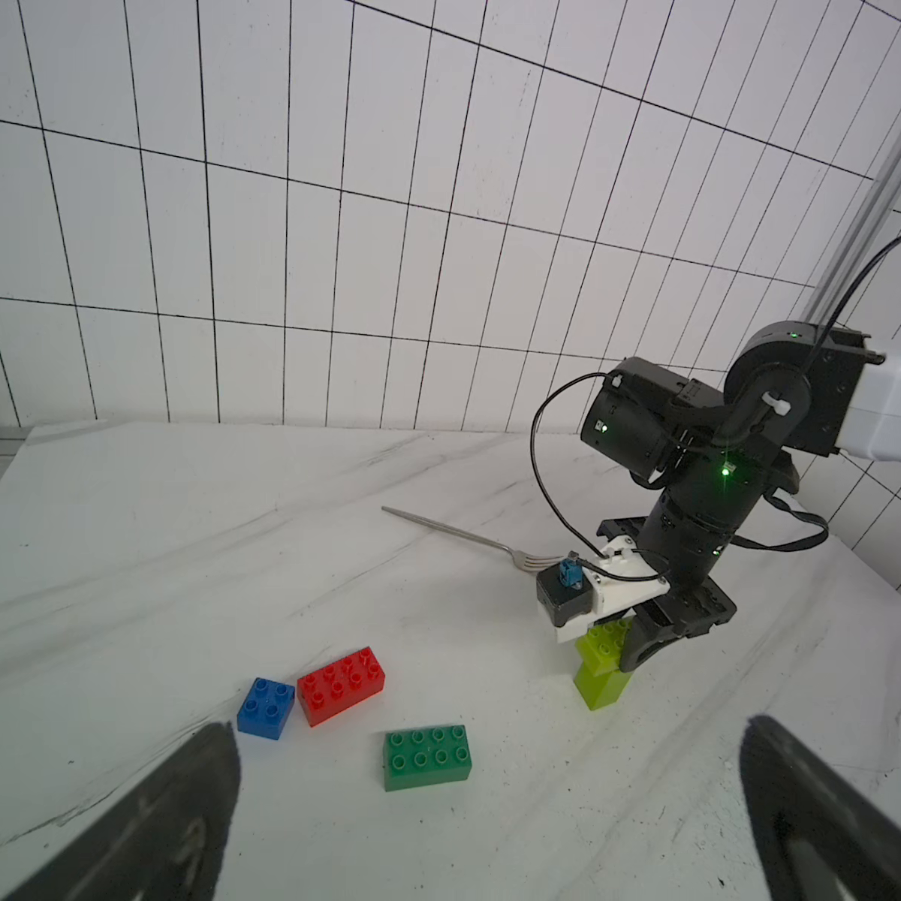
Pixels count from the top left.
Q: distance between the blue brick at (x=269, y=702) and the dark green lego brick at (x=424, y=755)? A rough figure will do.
It comes to 5 inches.
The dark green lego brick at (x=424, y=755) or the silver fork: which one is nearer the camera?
It looks like the dark green lego brick is nearer.
